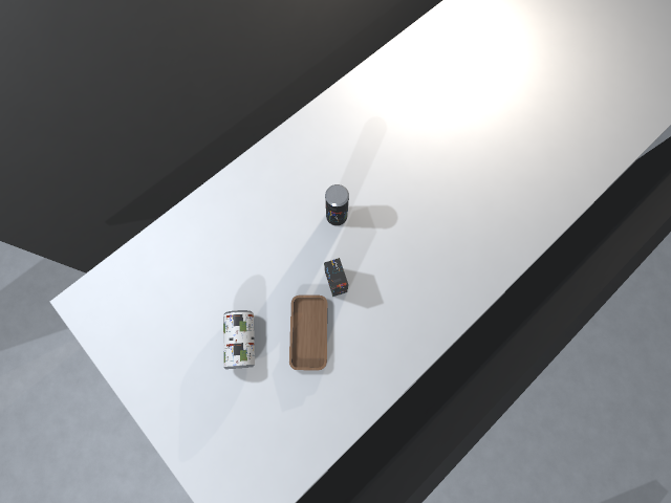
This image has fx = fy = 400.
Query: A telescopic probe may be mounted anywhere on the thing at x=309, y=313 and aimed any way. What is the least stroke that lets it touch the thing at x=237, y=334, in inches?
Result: 3.0 in
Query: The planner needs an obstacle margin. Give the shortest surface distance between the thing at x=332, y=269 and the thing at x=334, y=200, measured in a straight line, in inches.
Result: 4.2 in
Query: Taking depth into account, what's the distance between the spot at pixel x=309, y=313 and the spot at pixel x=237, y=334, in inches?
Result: 6.7 in
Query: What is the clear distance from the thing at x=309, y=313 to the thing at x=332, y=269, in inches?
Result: 0.7 in
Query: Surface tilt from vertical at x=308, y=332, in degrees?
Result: 90 degrees
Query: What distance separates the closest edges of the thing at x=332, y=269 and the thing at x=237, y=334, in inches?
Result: 7.3 in
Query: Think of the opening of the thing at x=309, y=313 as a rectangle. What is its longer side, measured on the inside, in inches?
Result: 6.1 in
